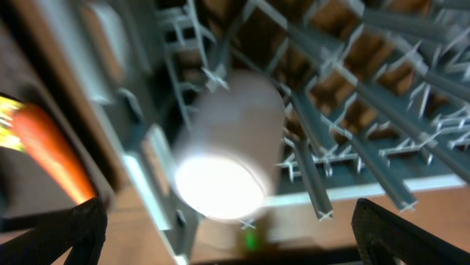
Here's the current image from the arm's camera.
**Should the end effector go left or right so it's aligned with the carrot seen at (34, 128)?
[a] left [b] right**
a

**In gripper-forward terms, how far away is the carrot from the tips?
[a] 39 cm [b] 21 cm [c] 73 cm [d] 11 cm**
d

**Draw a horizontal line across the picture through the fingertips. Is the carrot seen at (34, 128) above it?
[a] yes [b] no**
a

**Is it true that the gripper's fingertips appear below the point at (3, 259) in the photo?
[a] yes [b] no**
b

